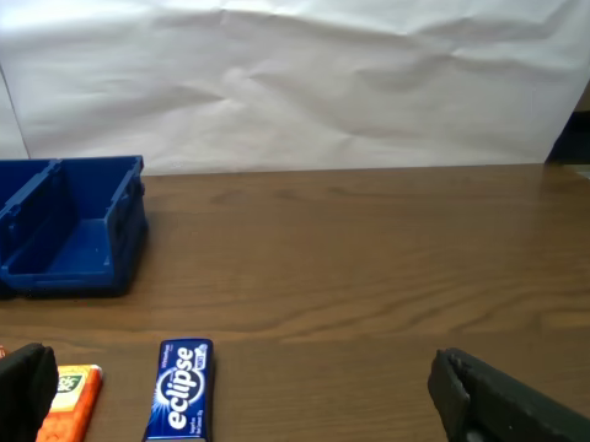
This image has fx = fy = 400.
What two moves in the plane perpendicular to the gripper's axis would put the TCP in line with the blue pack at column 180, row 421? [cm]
Move 4.3 cm left and 14.7 cm down.

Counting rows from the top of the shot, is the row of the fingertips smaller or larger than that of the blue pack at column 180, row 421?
The row number is smaller for the fingertips.

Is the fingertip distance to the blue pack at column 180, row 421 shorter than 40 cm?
yes

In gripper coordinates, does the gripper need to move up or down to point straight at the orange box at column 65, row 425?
Go down.

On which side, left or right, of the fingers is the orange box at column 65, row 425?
Looks like left.

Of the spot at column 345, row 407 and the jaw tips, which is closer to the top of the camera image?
The jaw tips are closer to the top edge than the spot at column 345, row 407.

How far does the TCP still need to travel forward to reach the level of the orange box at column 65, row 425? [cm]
8.5 cm or so.

